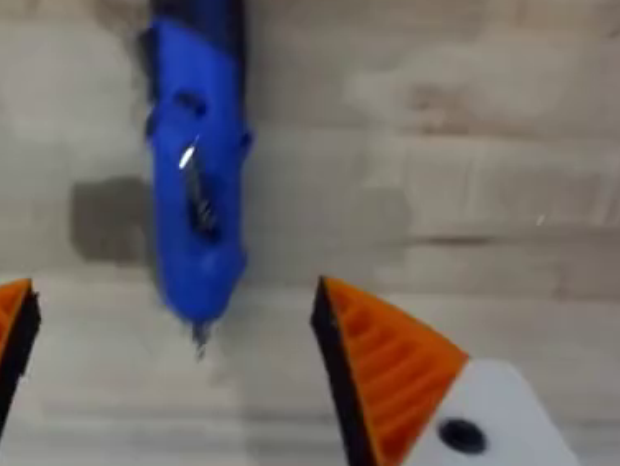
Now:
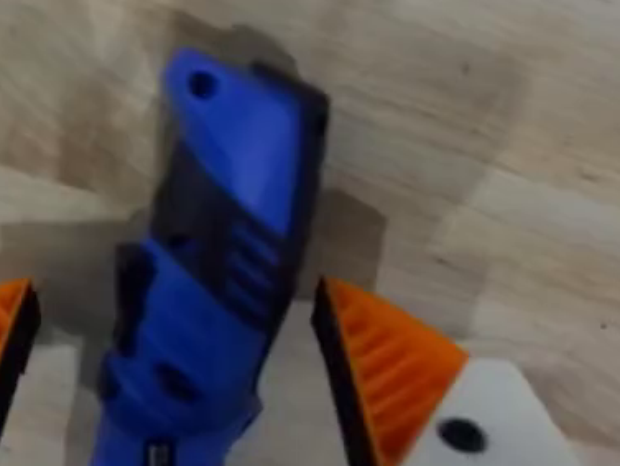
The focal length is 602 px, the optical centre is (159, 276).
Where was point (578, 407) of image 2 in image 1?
[511, 87]
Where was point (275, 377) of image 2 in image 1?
[290, 113]
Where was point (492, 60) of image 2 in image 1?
out of view
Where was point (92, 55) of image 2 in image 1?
out of view
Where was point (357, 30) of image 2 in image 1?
out of view
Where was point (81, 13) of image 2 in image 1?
out of view
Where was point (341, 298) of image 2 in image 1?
on the gripper
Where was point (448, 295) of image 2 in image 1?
[385, 22]
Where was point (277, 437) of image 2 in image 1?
[305, 162]
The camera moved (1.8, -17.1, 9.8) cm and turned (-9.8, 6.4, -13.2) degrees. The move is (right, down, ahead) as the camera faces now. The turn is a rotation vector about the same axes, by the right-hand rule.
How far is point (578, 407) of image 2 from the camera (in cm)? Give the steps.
Match in image 1: (511, 87)
Lens distortion: small
Without the rotation = (511, 87) rotated by (9.8, -6.4, 13.2) degrees = (488, 63)
Disparity in y = 63 - 407 = -344 px
Pixels from centre = 63 - 276 = -213 px
Depth = (focal length * move down - pixels from centre * move ahead) / disparity = (602 * (-17.1) - (-213) * 9.8) / (-344) = (-10294.2 - (-2087.4)) / (-344) = -8206.8 / (-344) = 23.9 cm
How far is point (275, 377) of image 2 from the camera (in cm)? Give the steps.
Match in image 1: (290, 113)
Lens distortion: small
Without the rotation = (290, 113) rotated by (9.8, -6.4, 13.2) degrees = (274, 31)
Disparity in y = 31 - 377 = -346 px
Pixels from centre = 31 - 276 = -245 px
Depth = (focal length * move down - pixels from centre * move ahead) / disparity = (602 * (-17.1) - (-245) * 9.8) / (-346) = (-10294.2 - (-2401)) / (-346) = -7893.2 / (-346) = 22.8 cm
